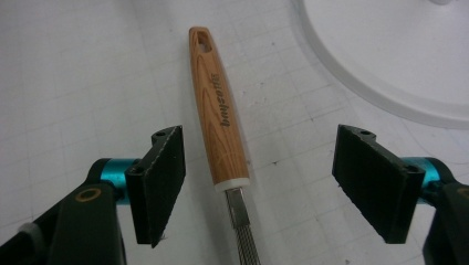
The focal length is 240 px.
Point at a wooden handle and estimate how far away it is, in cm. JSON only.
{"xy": [220, 130], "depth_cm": 13.7}
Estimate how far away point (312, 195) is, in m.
0.148
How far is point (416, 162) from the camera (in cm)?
7.7
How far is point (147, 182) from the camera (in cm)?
6.7
